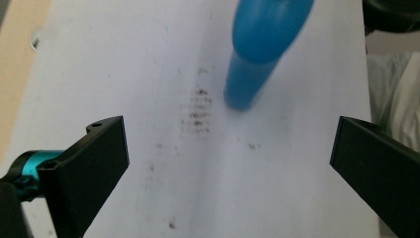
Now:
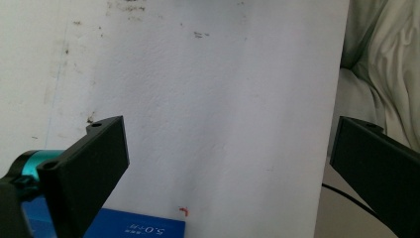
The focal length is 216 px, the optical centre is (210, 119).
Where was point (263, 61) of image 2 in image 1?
[308, 163]
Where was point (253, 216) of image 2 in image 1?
out of view
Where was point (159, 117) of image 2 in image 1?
[228, 218]
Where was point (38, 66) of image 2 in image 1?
[130, 182]
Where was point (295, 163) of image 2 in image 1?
out of view
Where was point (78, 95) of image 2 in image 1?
[161, 204]
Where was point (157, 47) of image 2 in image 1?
[221, 159]
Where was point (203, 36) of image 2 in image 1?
[256, 147]
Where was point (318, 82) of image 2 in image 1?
hidden
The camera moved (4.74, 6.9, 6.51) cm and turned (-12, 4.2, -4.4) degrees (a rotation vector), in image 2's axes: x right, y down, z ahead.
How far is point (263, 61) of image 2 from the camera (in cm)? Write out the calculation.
Match in image 1: (308, 163)
Lens distortion: small
With the camera's turn undone = (308, 163) rotated by (12, -4.2, 4.4) degrees = (286, 123)
Shift in y = 123 - 61 = 62 px
Pixels from centre = 123 - 119 = 4 px
Depth = (focal length * move down - pixels from centre * move ahead) / shift = (216 * 6.9 - 4 * 6.51) / 62 = (1490.4 - 26.04) / 62 = 1464.36 / 62 = 23.6 cm
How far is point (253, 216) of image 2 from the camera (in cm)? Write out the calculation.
Match in image 1: out of view, so can't triangulate
Depth ≈ 22.9 cm
